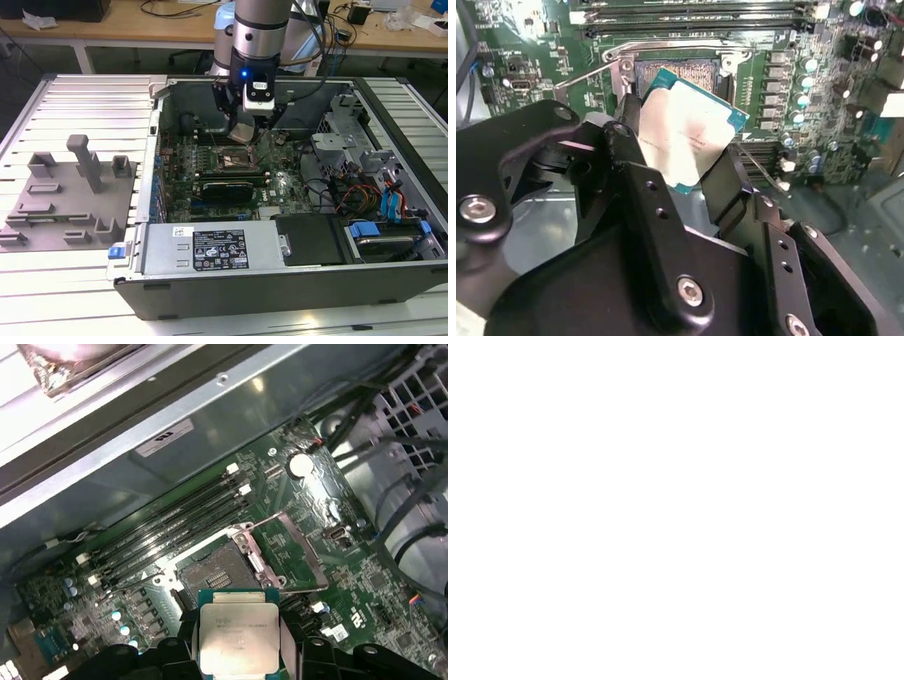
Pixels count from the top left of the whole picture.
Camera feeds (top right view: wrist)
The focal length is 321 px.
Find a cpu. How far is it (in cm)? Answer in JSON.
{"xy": [682, 136], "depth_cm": 14.4}
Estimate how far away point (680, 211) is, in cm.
26.7
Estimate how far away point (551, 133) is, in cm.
9.3
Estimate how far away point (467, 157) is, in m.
0.070
